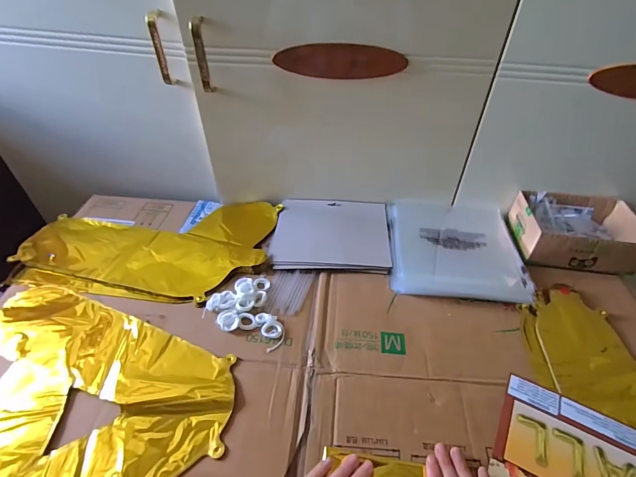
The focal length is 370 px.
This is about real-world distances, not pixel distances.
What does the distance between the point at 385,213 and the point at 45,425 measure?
57.2 cm

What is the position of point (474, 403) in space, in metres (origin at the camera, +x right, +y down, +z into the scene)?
(0.196, 0.207, 0.450)

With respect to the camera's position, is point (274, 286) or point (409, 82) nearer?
point (274, 286)

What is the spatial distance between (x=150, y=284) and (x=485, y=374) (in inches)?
19.81

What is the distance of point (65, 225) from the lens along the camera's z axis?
2.249 ft

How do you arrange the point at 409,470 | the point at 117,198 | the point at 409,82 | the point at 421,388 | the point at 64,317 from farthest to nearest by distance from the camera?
the point at 117,198, the point at 409,82, the point at 64,317, the point at 421,388, the point at 409,470

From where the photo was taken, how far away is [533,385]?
1.511 ft

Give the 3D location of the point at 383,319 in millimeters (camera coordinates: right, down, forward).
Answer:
(97, 119, 535)

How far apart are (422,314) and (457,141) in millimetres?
351

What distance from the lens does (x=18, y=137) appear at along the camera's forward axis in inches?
32.17

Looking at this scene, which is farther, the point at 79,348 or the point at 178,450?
the point at 79,348

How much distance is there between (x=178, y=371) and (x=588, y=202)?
0.737 metres

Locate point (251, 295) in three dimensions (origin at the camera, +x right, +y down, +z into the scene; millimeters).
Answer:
(-97, 83, 542)

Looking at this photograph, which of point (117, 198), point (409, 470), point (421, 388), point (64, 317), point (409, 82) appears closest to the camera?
point (409, 470)

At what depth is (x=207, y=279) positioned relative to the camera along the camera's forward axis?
580 mm

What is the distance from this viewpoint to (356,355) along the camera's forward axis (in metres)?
0.493

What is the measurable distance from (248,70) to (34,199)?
659 mm

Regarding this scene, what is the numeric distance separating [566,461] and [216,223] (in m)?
0.635

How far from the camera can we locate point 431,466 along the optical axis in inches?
15.32

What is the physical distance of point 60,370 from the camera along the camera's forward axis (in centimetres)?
47.9

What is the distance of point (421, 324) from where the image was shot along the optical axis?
52.7 centimetres

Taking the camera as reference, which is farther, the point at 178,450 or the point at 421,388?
the point at 421,388

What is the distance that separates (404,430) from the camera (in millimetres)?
428
